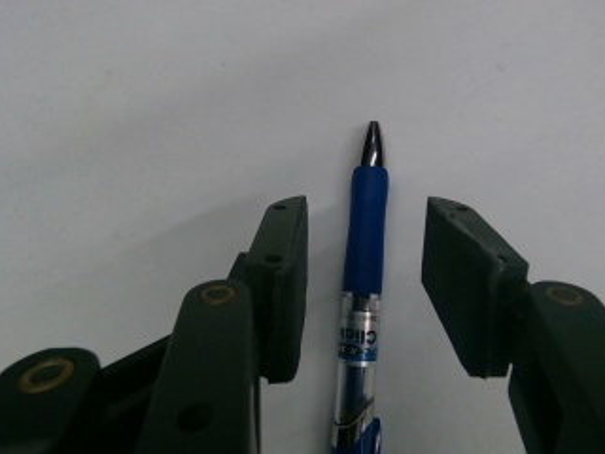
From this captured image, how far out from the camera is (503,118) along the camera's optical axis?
0.451 feet

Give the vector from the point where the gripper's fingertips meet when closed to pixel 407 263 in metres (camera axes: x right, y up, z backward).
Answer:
(0.014, -0.010, -0.021)

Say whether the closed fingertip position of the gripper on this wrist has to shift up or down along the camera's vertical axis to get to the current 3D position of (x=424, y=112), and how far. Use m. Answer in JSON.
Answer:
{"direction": "up", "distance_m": 0.041}

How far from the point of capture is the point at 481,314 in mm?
77

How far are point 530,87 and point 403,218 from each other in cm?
6.7

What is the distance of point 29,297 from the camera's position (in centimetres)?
13.2

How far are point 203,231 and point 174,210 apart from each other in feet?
0.037

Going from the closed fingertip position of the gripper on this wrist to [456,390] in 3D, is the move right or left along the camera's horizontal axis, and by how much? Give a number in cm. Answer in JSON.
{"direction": "right", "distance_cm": 2.9}

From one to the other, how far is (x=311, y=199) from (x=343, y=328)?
4.2cm

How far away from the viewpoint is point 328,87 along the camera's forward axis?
5.50 inches

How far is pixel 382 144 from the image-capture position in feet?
0.428

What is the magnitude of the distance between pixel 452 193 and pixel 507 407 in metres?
0.071

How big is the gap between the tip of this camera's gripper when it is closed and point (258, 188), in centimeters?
4.5

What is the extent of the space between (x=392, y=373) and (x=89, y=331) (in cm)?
9.4

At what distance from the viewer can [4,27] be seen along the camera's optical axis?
5.66 inches

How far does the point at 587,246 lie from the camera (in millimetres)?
131

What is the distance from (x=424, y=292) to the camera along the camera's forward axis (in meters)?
0.130

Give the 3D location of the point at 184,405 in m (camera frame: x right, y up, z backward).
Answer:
(-0.014, -0.022, -0.051)

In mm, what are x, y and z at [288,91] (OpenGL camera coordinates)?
(-5, 46, -140)

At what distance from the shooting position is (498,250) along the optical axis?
7.6 cm

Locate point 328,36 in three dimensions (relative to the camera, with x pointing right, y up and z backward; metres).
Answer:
(0.009, 0.066, -0.142)

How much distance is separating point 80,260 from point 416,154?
0.113 m
